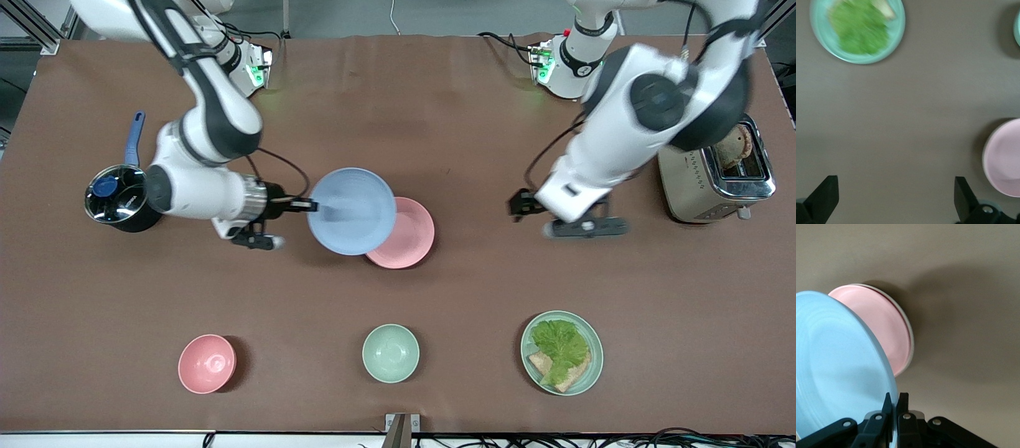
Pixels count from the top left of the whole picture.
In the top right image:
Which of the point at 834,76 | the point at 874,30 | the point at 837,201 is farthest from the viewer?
the point at 834,76

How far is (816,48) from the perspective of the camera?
1.510ft

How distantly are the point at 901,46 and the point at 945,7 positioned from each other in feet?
0.459

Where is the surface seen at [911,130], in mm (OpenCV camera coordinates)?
(10, 46, 490)

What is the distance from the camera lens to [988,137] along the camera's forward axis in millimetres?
500

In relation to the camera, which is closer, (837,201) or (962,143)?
(837,201)

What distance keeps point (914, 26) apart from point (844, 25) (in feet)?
0.517

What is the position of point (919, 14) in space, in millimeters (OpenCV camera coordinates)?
(27, -229, 463)

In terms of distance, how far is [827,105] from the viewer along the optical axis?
47.4 cm

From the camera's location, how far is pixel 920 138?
49.3cm

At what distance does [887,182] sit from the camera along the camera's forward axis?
0.500 meters

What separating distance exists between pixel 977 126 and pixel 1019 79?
15.8 cm

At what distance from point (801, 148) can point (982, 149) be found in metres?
0.452

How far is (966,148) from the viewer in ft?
1.643

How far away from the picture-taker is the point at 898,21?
447 mm

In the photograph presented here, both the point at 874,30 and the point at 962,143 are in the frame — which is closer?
the point at 874,30

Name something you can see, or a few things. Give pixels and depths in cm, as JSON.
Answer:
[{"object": "green plate", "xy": [857, 24], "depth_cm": 42.9}]

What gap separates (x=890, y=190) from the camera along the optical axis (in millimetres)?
502
